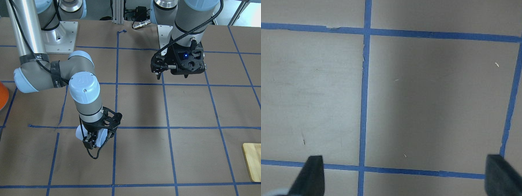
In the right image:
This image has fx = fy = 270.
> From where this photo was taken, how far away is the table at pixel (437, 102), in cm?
44.4
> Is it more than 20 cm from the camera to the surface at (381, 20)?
Yes.
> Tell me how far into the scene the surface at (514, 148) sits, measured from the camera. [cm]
46.3
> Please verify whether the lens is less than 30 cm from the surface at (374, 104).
No.
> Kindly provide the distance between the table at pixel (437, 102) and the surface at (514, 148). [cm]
15.5
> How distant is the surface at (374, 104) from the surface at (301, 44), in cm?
15.2
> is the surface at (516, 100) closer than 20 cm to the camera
No.
